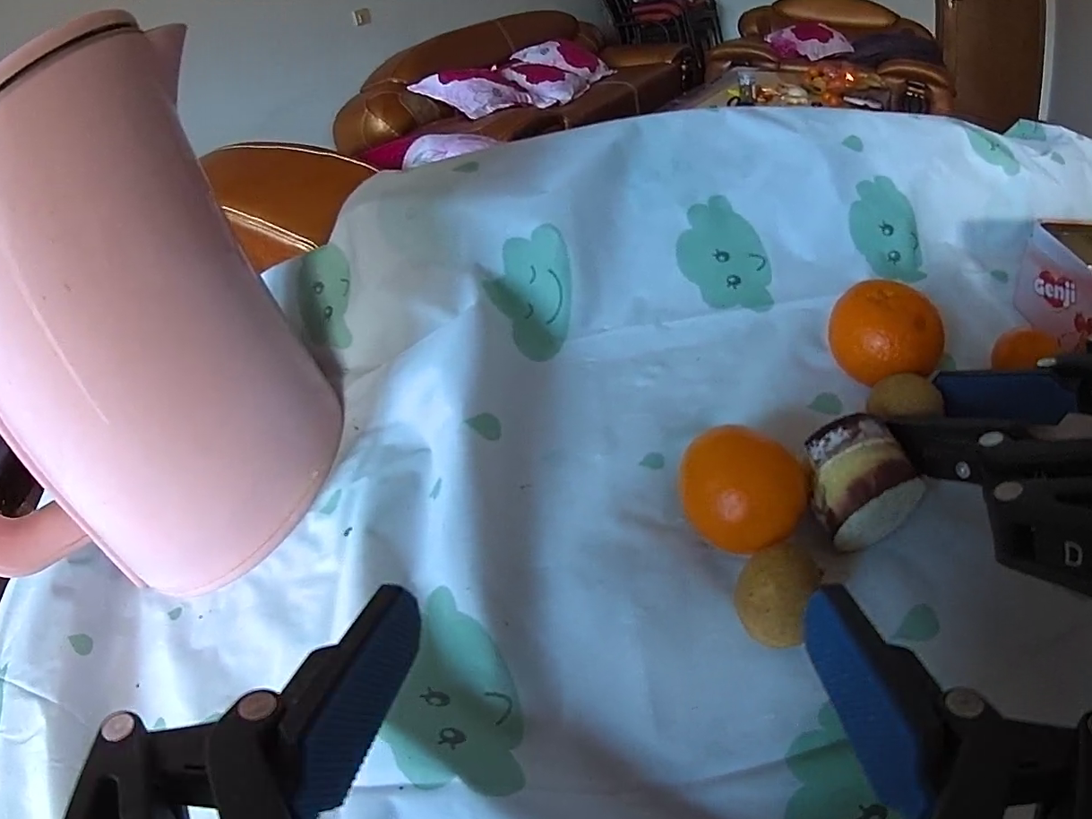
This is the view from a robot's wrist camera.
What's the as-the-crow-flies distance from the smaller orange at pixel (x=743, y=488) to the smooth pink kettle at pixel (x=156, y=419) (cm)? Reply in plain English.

Between the smaller orange at pixel (x=743, y=488) and the smooth pink kettle at pixel (x=156, y=419), the distance is 19.4 centimeters.

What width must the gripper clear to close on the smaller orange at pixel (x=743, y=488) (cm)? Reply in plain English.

The smaller orange at pixel (x=743, y=488) measures 3.7 centimeters across.

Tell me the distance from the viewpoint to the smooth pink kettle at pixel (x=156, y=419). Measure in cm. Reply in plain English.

The camera is separated from the smooth pink kettle at pixel (x=156, y=419) by 14.2 centimeters.

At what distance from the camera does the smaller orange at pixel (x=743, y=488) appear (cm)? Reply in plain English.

Along the camera's viewing axis, the smaller orange at pixel (x=743, y=488) is 14.3 centimeters out.

